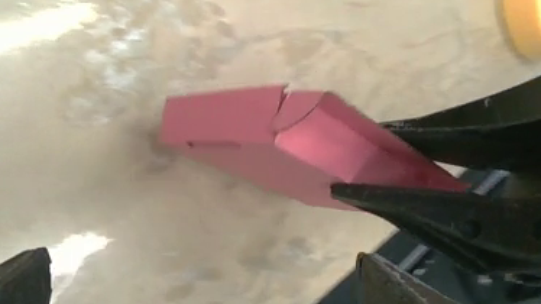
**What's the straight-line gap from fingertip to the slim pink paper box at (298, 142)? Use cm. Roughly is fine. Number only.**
10

